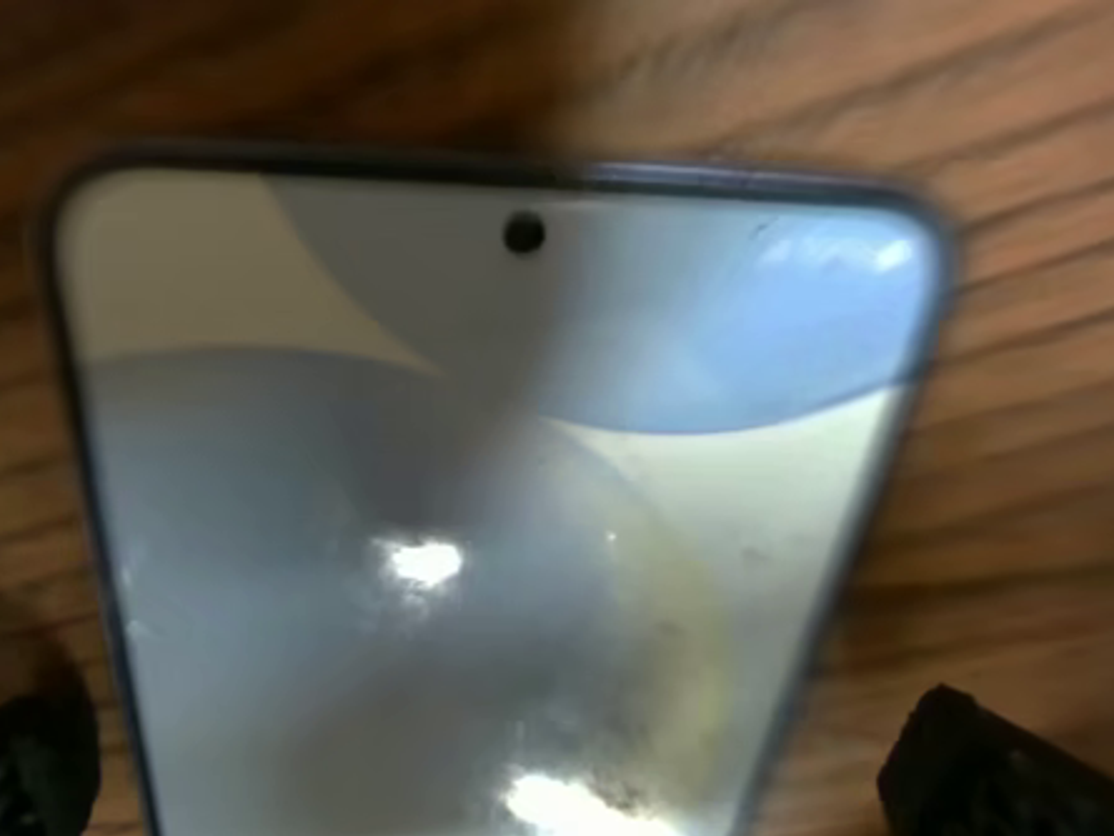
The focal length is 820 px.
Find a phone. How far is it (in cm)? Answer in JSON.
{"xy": [489, 399], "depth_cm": 7.9}
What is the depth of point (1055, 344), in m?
0.08
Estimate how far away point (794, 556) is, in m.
0.09
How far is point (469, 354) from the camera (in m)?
0.08
